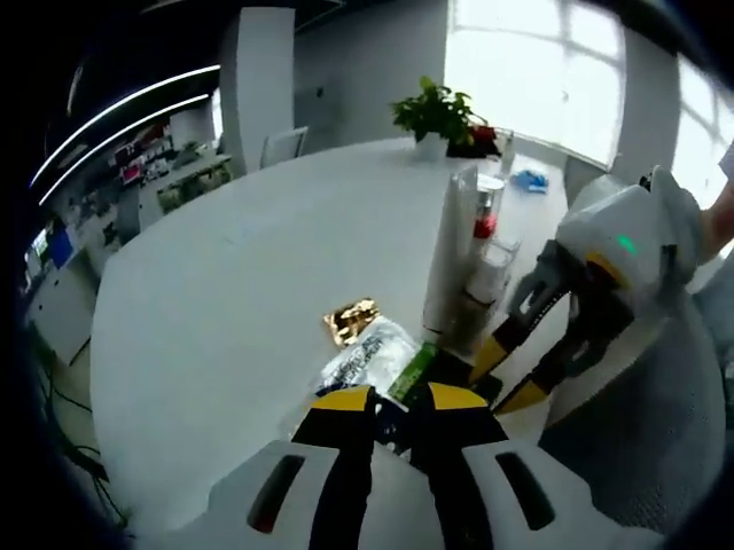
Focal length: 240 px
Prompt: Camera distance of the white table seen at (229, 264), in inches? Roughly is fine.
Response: Approximately 14 in

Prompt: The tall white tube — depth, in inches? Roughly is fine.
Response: Approximately 7 in

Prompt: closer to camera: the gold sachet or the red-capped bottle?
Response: The red-capped bottle

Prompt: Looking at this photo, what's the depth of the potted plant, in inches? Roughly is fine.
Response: Approximately 31 in

